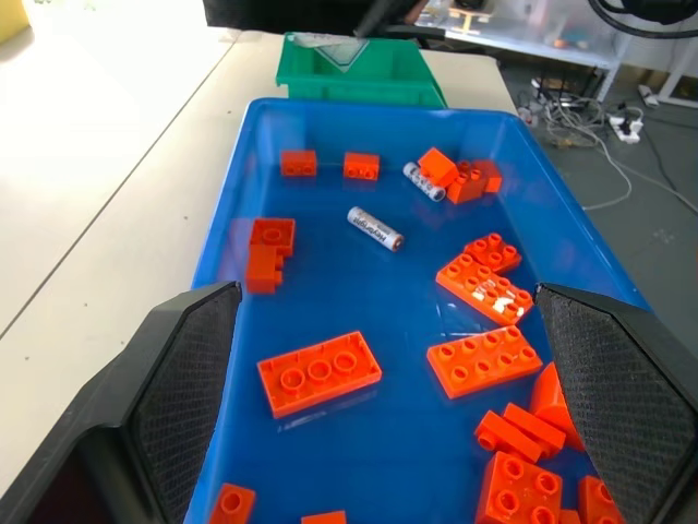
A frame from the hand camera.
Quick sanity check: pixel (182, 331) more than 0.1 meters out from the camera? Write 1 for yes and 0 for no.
0
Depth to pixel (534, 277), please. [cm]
30.3 centimeters
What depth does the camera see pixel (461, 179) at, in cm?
35.4 centimeters
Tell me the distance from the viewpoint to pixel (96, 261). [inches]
11.7 inches
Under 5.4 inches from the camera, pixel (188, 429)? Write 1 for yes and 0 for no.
1
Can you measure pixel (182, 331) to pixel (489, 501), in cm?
16.8 centimeters
